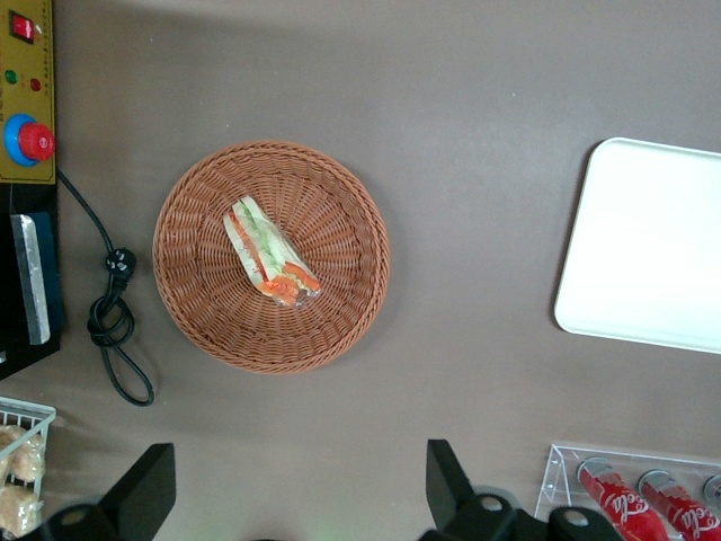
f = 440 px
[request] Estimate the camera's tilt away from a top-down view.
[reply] ~10 deg
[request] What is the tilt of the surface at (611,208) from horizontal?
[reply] ~0 deg
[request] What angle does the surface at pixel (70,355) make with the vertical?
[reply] ~90 deg
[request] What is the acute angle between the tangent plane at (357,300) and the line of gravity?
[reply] ~37 deg
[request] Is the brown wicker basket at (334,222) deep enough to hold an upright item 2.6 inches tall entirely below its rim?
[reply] No
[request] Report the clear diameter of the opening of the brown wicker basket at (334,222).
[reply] ~10.8 inches
